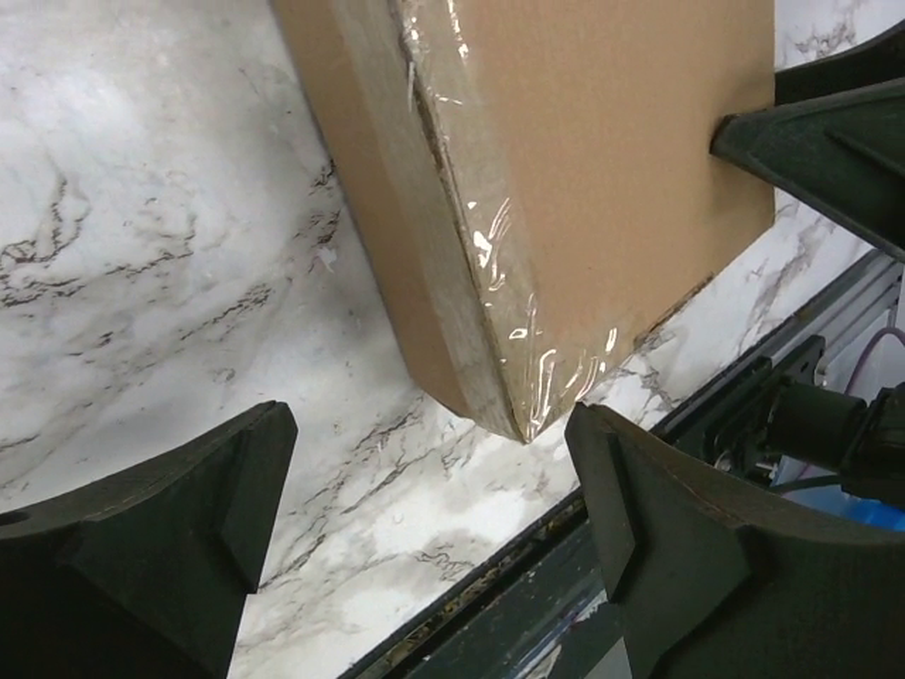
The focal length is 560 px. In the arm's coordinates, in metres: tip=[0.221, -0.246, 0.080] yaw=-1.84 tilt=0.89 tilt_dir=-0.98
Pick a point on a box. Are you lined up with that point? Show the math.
Box: at (594, 156)
Spot straight below the gripper: (319, 363)
Gap right in the picture ≈ 0.065 m
Gap up in the picture ≈ 0.070 m
Picture right, in the arm's axes = (cos(yaw), sin(yaw)) = (cos(-1.84), sin(-1.84)) = (-0.266, -0.964)
Picture up, in the arm's axes = (-sin(yaw), cos(yaw)) = (0.964, -0.266)
Move = gap right × picture right + gap up × picture up = 0.065 × (-0.266, -0.964) + 0.070 × (0.964, -0.266) = (0.050, -0.081) m
New position = tip + move = (0.221, -0.246) + (0.050, -0.081) = (0.271, -0.327) m
Length of the move = √(0.050² + (-0.081)²) = 0.095 m
Lined up (within 0.02 m)? 0.095 ≥ 0.02, so no
